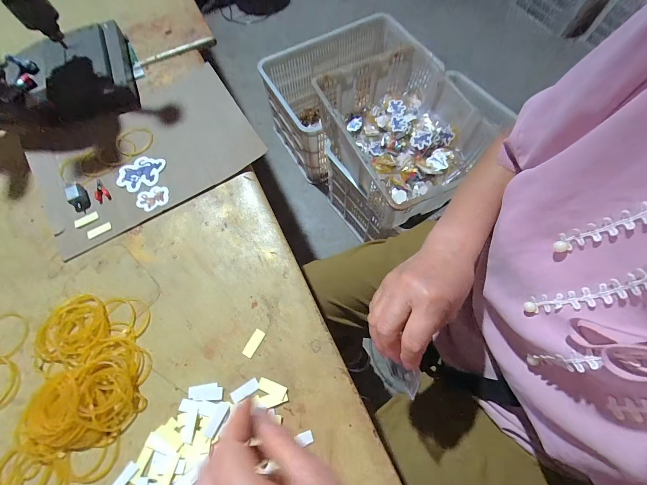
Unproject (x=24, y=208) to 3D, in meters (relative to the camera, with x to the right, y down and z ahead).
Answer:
(-0.385, -0.044, 0.358)

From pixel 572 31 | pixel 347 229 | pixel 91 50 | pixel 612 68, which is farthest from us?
pixel 572 31

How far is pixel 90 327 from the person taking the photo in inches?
11.65

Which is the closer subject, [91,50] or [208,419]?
[208,419]

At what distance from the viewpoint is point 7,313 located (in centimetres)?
30.8

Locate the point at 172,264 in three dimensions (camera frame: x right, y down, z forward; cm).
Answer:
(-17.6, 2.6, 32.4)

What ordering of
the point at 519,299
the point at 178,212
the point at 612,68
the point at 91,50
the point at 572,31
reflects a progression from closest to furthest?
the point at 612,68
the point at 519,299
the point at 178,212
the point at 91,50
the point at 572,31

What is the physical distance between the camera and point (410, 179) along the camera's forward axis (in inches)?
32.45

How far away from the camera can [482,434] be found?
0.350 m

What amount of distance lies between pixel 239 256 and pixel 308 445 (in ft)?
0.664

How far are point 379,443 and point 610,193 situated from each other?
0.277 meters

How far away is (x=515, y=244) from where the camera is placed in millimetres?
274

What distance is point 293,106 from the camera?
134.2 centimetres

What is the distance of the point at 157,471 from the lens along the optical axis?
246 millimetres

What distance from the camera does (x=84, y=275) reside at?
1.060 feet

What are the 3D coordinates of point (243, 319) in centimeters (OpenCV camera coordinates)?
(-8.7, 8.3, 30.0)

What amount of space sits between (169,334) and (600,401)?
0.392 meters

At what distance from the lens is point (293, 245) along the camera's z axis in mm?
1144

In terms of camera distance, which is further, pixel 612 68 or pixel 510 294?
pixel 510 294

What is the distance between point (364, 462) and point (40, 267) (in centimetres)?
41.4

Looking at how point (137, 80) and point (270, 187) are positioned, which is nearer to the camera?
point (137, 80)

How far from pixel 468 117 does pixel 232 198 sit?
0.759 metres

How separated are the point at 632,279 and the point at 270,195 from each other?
108.1 cm
